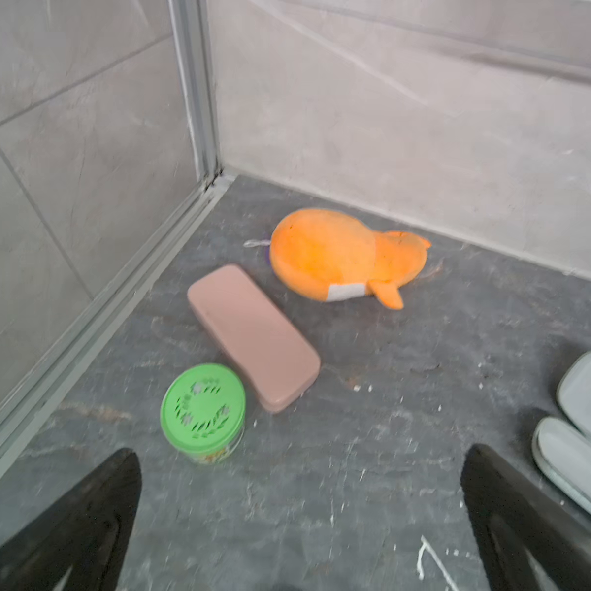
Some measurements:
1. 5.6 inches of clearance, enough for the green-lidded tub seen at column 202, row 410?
Yes
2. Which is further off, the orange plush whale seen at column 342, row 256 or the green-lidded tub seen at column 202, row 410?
The orange plush whale
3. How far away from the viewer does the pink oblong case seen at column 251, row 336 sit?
341 millimetres
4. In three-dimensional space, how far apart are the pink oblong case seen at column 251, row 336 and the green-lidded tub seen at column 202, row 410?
88 millimetres
